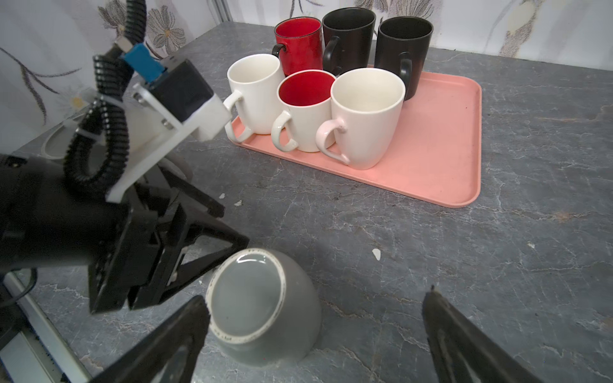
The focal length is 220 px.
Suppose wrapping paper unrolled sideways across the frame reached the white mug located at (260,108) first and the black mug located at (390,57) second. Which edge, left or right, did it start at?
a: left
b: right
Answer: a
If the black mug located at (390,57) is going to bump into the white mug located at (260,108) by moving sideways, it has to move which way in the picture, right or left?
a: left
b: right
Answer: a
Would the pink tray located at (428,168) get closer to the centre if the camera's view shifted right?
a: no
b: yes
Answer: b
